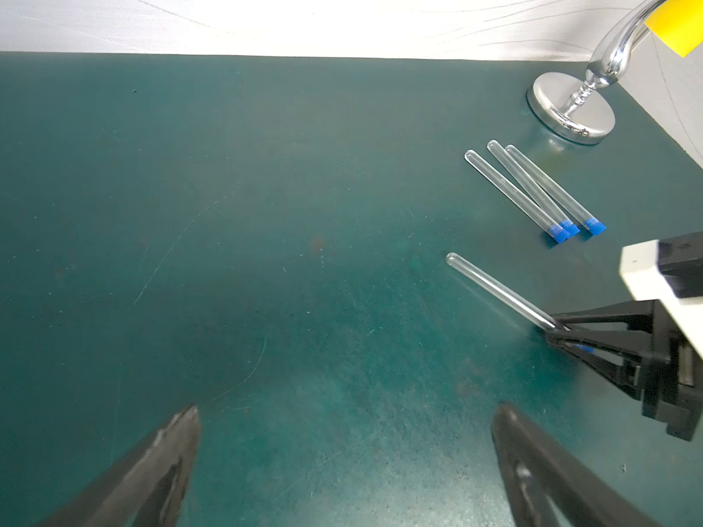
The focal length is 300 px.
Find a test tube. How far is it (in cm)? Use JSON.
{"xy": [529, 207], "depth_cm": 39.2}
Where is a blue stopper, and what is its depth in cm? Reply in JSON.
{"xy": [596, 227], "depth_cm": 38.4}
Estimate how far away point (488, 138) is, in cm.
44.8
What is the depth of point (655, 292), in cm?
21.0
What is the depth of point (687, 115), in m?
0.555
